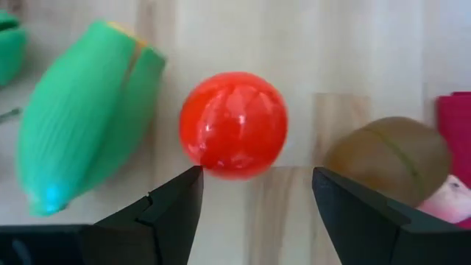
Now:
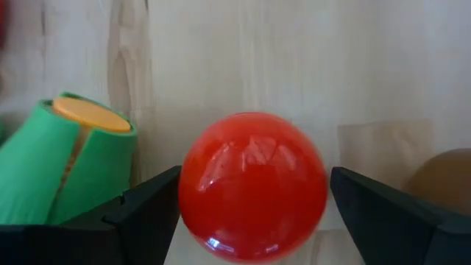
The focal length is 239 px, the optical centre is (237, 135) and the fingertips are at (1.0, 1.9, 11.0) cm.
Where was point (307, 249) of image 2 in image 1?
[282, 183]
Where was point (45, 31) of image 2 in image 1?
out of view
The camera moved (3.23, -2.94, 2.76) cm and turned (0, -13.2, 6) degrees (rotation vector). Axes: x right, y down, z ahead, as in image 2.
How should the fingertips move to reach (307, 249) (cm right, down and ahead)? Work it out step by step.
In image 1: (282, 183)
Lens distortion: small
With the camera's turn undone = (282, 183) rotated by (0, 13.2, -6) degrees = (348, 178)
Parallax in y = 178 - 249 = -71 px
Pixels from centre = 178 - 135 = 43 px
Depth = (focal length * move down - pixels from centre * move ahead) / parallax = (239 * (-2.94) - 43 * 2.76) / (-71) = (-702.66 - 118.68) / (-71) = -821.34 / (-71) = 11.6 cm
Right of the camera = (x - centre x) * depth / focal length = (307 - 237) * 11.6 / 239 = 3.4 cm
Down from the camera = (y - centre y) * depth / focal length = (249 - 135) * 11.6 / 239 = 5.5 cm
From the fingertips = (right, down, depth) - fingertips = (3.4, 5.5, 11.6) - (1.0, 1.9, 11.0) = (2.4, 3.6, 0.6) cm
Would the fingertips close on that exact spot? no
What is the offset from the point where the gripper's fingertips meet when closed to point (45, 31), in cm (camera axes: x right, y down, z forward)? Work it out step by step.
In image 1: out of view, so can't triangulate
Estimated depth ~ 12.1 cm
Right of the camera = (x - centre x) * depth / focal length = (45 - 237) * 12.1 / 239 = -9.7 cm
Down from the camera = (y - centre y) * depth / focal length = (31 - 135) * 12.1 / 239 = -5.3 cm
From the fingertips = (right, down, depth) - fingertips = (-9.7, -5.3, 12.1) - (1.0, 1.9, 11.0) = (-10.7, -7.2, 1.1) cm
Would the fingertips close on that exact spot? no
